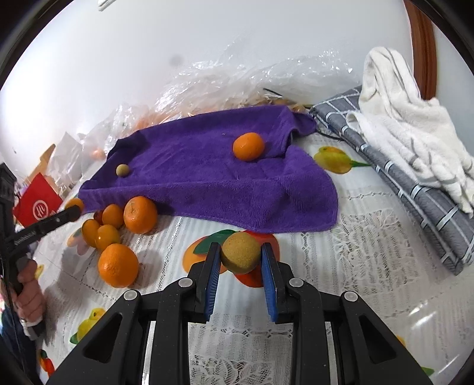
compared to the small yellow-brown fruit located at (240, 253), is the towel located at (183, 163) farther from or closer to the camera? Return JSON.
=> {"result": "farther"}
camera fixed. does the orange located at (117, 266) move left or right to get centred horizontally? Return JSON.
=> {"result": "right"}
What horizontal direction, left or right, takes the small yellow-brown fruit located at (240, 253) to the orange located at (117, 266) in this picture? Return JSON.
=> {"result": "left"}
Tell me the move, in the camera's own directions (left/right, up/down, forward/back), that brings the orange located at (117, 266) to where the towel located at (183, 163) is. Answer in inches. A rough figure will do. Positive means right and up and forward. Return JSON.
=> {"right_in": 1, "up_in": 4, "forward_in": 5}
To place the small yellow-brown fruit located at (240, 253) at the towel located at (183, 163), would a person move it down or up in the picture? Return JSON.
=> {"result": "up"}
